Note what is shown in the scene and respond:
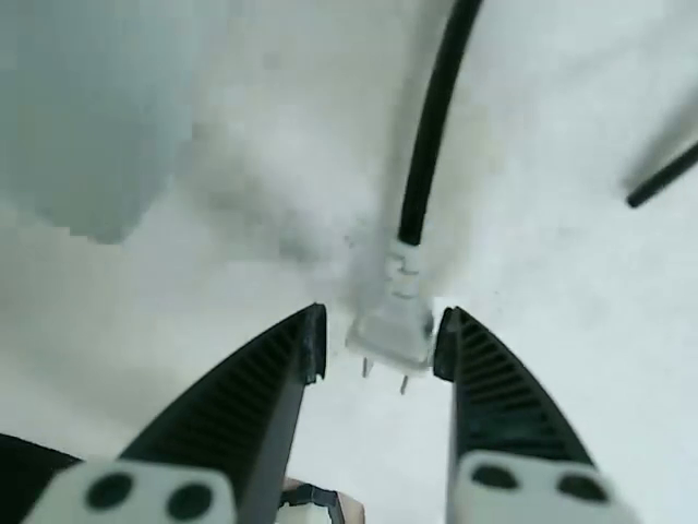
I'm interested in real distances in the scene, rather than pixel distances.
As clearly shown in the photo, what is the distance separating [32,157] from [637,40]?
0.427 feet

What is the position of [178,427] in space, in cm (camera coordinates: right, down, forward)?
(-2.9, 3.0, 8.8)

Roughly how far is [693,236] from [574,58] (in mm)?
51

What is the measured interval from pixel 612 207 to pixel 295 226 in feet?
0.232

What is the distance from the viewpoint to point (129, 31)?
9.5 centimetres

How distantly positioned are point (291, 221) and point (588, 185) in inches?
2.59

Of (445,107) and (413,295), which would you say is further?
(413,295)

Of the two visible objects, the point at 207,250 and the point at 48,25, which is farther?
the point at 207,250

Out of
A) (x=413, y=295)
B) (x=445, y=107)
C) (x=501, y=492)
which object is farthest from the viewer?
(x=413, y=295)

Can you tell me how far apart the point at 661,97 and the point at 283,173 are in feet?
0.244

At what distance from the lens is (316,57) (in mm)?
92

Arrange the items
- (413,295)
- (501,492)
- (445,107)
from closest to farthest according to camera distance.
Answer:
(501,492), (445,107), (413,295)

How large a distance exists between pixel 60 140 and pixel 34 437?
0.592ft

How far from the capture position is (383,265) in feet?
0.414

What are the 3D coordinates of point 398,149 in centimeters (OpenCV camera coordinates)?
(1.2, -2.2, 10.3)

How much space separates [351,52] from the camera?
0.091m

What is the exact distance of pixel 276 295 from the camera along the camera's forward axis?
140 millimetres

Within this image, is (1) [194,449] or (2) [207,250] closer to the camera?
(1) [194,449]

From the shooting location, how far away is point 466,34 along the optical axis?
3.29 inches

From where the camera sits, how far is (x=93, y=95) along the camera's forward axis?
0.106 m

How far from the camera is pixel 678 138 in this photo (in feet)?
0.304

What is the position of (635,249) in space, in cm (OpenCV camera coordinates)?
(6.6, -0.1, 11.2)

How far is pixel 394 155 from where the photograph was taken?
10.4cm
